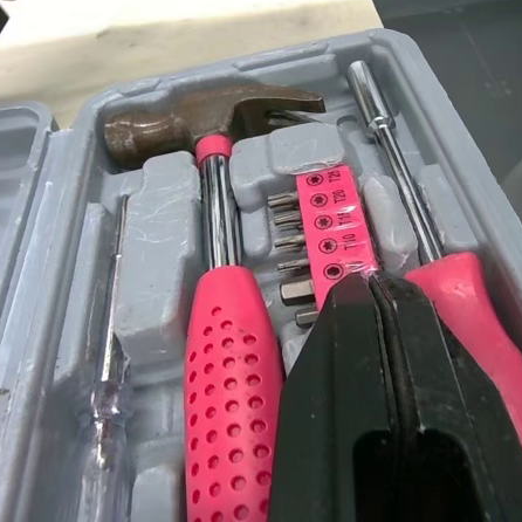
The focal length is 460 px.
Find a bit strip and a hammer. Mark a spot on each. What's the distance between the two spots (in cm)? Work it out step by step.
Bit strip: pixel (330, 212), depth ≈ 11.2 cm
Hammer: pixel (214, 137), depth ≈ 13.6 cm
Gap across the image ≈ 4.2 cm
Depth gap = 13.6 − 11.2 = 2.4 cm
Straight-line distance = √(gap across the image² + depth gap²) = √(4.2² + 2.4²) = 4.8 cm
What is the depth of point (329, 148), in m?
0.13
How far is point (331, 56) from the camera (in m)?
0.15
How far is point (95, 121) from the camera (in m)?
0.14
